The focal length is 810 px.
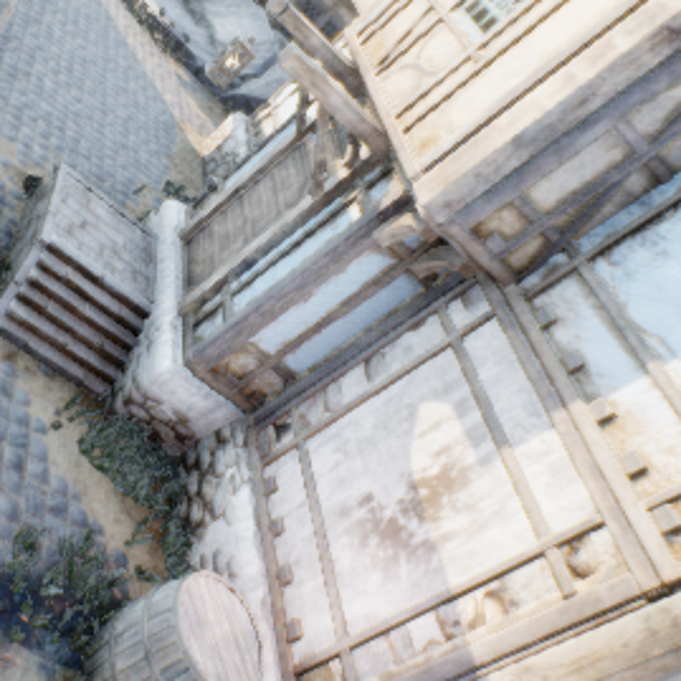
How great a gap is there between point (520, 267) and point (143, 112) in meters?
9.01

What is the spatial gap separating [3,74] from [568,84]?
802 cm

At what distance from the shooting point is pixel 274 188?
9068mm

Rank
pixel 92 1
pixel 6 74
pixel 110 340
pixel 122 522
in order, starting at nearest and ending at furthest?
pixel 122 522
pixel 110 340
pixel 6 74
pixel 92 1

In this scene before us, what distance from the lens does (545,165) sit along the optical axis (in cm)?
666

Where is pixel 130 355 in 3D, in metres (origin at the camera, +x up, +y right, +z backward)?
(-0.15, -2.33, -8.72)

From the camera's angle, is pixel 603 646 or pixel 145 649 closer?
pixel 603 646

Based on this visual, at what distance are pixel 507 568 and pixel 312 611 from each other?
177 cm

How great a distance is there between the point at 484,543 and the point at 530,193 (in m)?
2.69

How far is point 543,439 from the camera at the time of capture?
6621 mm

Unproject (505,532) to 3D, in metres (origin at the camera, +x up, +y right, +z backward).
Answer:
(-1.31, 1.08, -6.47)

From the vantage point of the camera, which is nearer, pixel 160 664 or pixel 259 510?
pixel 160 664

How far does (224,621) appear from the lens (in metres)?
6.61

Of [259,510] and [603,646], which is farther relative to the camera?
[259,510]

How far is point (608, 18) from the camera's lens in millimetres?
6452

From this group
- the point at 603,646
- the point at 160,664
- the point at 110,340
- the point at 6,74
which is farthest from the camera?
the point at 6,74

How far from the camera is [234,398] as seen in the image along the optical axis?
8701 millimetres

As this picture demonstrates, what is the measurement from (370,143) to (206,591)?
421 cm

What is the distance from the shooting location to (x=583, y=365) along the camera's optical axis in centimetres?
666

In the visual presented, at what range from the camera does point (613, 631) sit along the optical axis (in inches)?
218

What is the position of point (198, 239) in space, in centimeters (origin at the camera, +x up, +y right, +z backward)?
(126, -176, -970)

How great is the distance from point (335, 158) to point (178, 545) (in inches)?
163

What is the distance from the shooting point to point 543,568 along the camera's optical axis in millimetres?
6192
